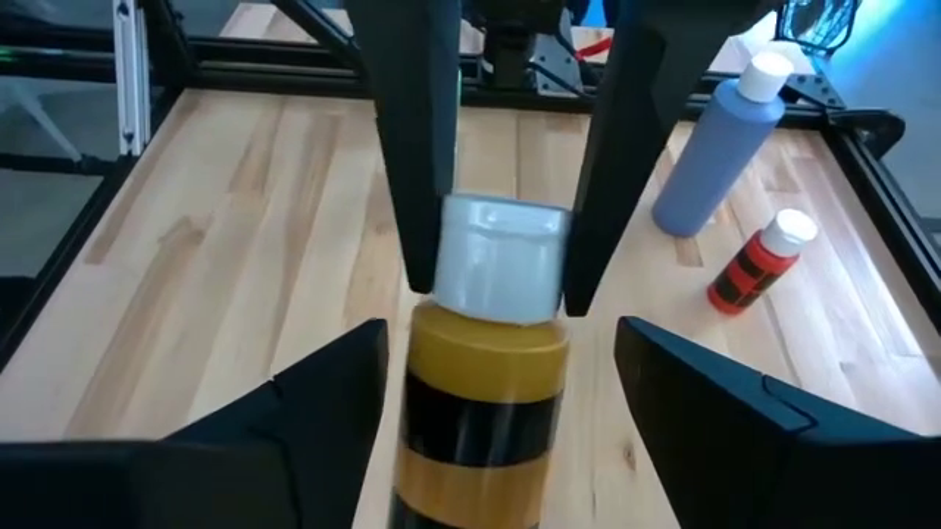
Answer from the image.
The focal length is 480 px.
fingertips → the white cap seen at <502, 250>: 0.03 m
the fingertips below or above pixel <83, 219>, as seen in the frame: below
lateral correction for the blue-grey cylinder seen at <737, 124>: right
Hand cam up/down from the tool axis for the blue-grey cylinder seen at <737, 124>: up
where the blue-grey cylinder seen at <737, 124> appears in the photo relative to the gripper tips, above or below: above
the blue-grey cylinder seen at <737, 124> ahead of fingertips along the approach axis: 0.26 m
